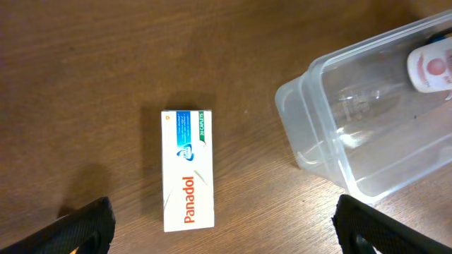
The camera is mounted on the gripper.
### How far ahead of the fingertips, along the approach axis, is the box near (187, 168)?
5 inches forward.

### The container near (368, 127), left or right of the fingertips, and how much?
8 inches right or so.

### Tell me which way, left or right, the TCP should go for the box near (187, 168).
It's left for the box near (187, 168).

### How far in front of the tool tip does the container near (368, 127) sit along the approach axis, ignoring sideways offset?
8 inches along the approach axis.

